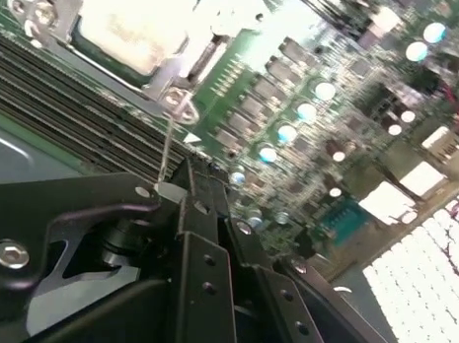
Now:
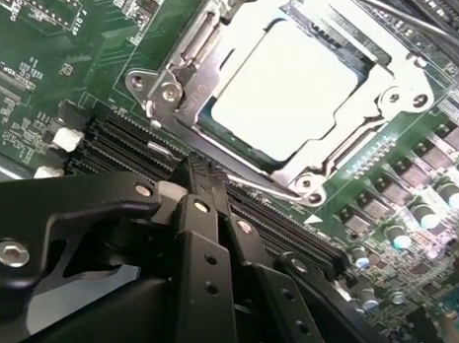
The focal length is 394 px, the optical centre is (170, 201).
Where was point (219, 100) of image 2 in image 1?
[84, 17]
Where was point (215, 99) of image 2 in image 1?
[81, 16]
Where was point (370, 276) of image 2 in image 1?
[254, 196]
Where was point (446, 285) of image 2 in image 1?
[323, 204]
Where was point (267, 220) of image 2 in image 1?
[149, 138]
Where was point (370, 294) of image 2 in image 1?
[257, 214]
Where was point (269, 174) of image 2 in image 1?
[141, 90]
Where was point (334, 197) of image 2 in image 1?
[206, 116]
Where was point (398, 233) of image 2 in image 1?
[264, 147]
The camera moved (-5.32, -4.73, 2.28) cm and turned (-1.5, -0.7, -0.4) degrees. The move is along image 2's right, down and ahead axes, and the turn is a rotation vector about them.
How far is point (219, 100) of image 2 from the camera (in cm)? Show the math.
Match in image 1: (84, 17)
Lens distortion: small
Without the rotation = (84, 17) rotated by (1.5, 0.7, 0.4) degrees = (89, 4)
Shift in x = 89 - 219 = -130 px
Pixels from centre = 89 - 170 = -81 px
Depth = (focal length * move right - pixels from centre * move ahead) / shift = (394 * (-5.32) - (-81) * 2.28) / (-130) = (-2096.08 - (-184.68)) / (-130) = -1911.4 / (-130) = 14.7 cm
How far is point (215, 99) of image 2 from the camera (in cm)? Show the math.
Match in image 1: (81, 16)
Lens distortion: small
Without the rotation = (81, 16) rotated by (1.5, 0.7, 0.4) degrees = (86, 3)
Shift in x = 86 - 215 = -129 px
Pixels from centre = 86 - 170 = -84 px
Depth = (focal length * move right - pixels from centre * move ahead) / shift = (394 * (-5.32) - (-84) * 2.28) / (-129) = (-2096.08 - (-191.52)) / (-129) = -1904.56 / (-129) = 14.8 cm
